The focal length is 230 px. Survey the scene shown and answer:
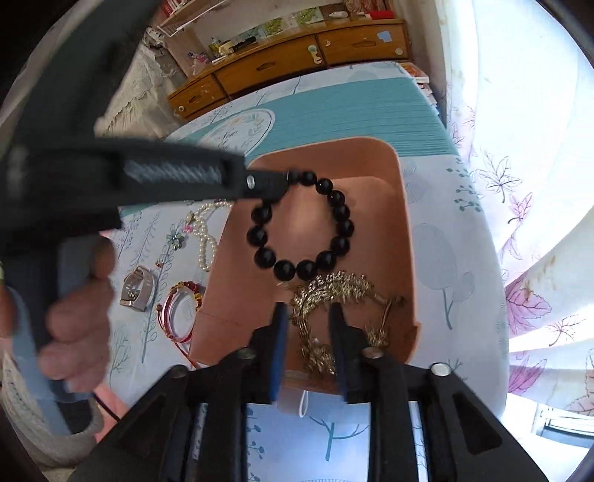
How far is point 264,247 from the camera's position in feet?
0.524

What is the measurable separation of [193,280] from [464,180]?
281mm

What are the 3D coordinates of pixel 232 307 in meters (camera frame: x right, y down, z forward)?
(-0.055, 0.038, 0.158)

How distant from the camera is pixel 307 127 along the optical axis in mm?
270

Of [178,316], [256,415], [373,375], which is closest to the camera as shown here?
[373,375]

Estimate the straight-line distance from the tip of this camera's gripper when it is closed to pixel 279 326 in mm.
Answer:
36

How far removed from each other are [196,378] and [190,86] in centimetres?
124.6

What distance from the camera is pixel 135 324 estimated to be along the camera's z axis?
8.76 inches

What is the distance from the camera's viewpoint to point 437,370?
6.4 centimetres

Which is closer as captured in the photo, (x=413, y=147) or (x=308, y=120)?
(x=413, y=147)

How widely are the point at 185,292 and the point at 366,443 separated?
0.697 feet

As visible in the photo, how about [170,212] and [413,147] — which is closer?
[413,147]

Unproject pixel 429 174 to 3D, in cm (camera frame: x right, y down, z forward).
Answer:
(11.2, -7.4, 17.7)

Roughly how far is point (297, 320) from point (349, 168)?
0.443ft

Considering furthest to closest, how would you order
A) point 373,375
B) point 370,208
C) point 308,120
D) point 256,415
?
point 308,120 → point 370,208 → point 256,415 → point 373,375

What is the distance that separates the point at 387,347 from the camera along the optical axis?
12.5 cm

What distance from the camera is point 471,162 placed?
1.105 feet

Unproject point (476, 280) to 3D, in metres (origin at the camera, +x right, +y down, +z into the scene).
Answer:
(0.119, 0.018, 0.127)

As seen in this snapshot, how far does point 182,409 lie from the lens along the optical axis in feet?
0.161

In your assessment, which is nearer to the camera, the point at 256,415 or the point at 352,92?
the point at 256,415

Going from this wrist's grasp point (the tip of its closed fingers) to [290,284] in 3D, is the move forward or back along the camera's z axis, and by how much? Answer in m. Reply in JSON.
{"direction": "forward", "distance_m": 0.040}

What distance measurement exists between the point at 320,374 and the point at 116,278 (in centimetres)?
37.4

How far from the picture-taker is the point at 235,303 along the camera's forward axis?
0.162 metres

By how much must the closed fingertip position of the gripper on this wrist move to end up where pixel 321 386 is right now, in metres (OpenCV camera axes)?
(0.006, 0.028, -0.032)

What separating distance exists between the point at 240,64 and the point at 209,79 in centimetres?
17.7

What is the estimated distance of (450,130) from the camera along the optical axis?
17.79 inches

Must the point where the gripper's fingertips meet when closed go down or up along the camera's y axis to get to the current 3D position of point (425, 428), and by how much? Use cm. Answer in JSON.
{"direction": "down", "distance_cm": 1.9}
